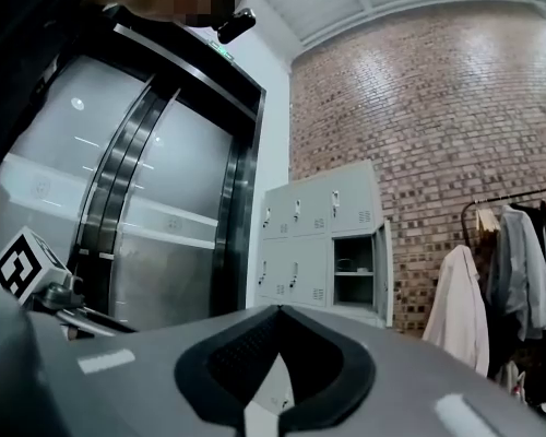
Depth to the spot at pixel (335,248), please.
0.97 m
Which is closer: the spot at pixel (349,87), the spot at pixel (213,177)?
the spot at pixel (213,177)
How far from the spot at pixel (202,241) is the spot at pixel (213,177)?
0.55 m
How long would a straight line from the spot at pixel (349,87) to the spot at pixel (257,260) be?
2.21 m
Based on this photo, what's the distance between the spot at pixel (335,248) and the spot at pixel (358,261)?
0.20 m
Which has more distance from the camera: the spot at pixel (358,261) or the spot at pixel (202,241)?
the spot at pixel (202,241)
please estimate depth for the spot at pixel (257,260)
1.30 m
